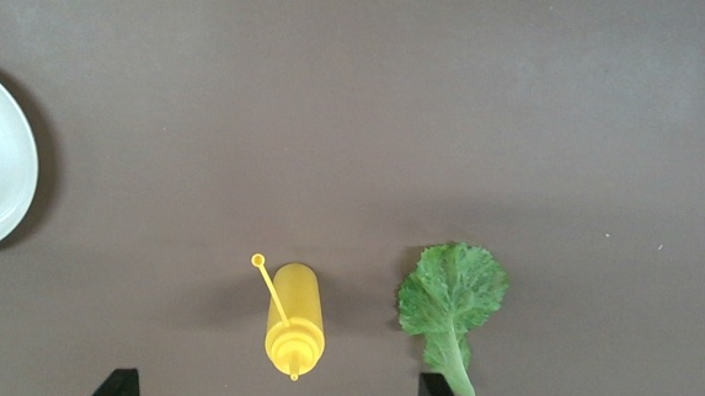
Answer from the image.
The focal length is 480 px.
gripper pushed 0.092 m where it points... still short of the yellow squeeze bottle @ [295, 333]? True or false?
true
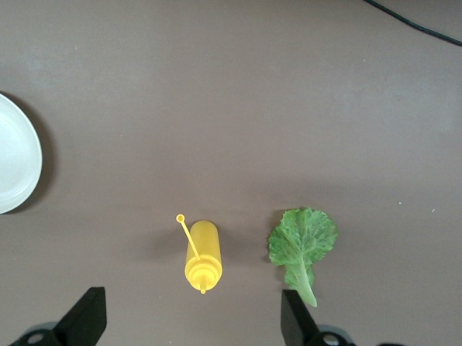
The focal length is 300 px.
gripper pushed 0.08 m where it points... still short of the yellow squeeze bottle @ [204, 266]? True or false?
true
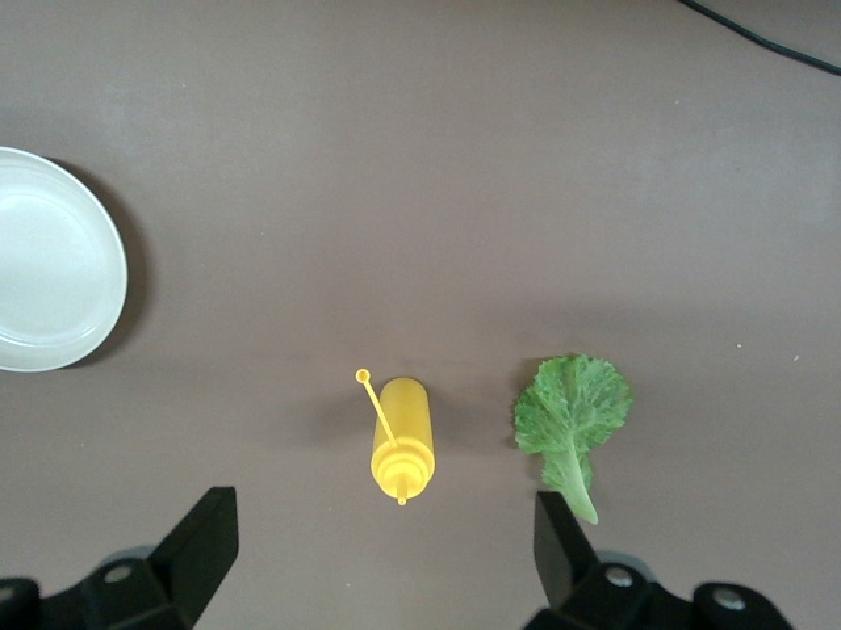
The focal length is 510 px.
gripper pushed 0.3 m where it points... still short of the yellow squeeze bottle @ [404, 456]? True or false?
false
